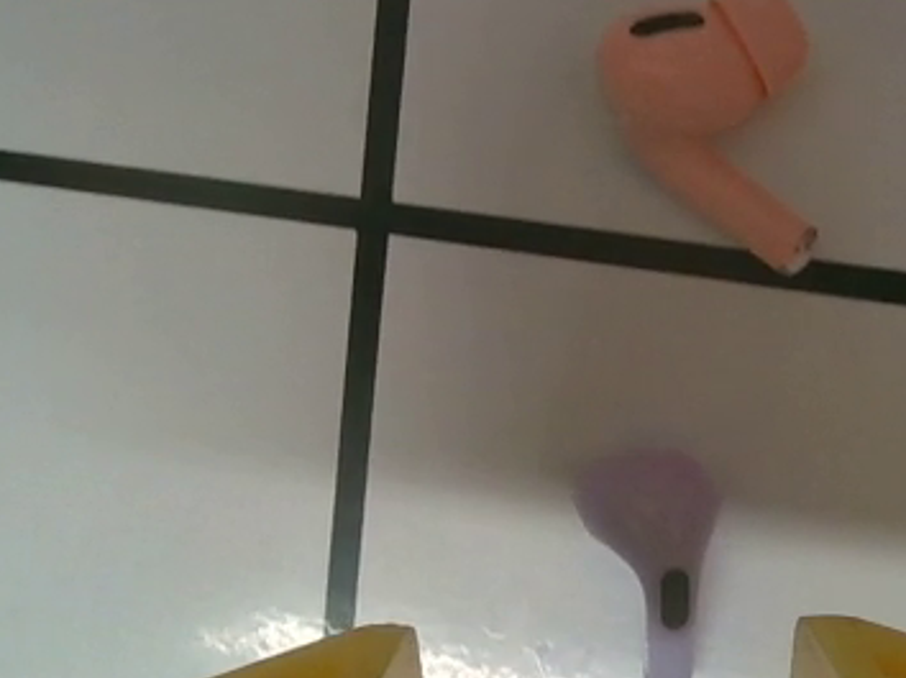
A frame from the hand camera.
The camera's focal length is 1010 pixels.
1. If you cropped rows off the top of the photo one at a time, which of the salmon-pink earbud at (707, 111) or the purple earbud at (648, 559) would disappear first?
The salmon-pink earbud.
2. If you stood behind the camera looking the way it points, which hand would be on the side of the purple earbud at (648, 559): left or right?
Right.
